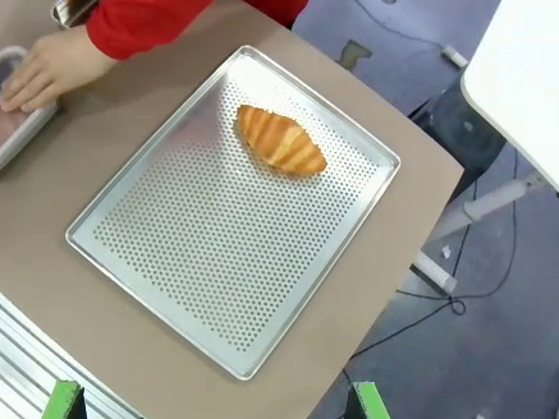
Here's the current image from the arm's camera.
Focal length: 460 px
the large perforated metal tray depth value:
24 inches
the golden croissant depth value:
24 inches
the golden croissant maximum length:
5 inches
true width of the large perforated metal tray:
12 inches
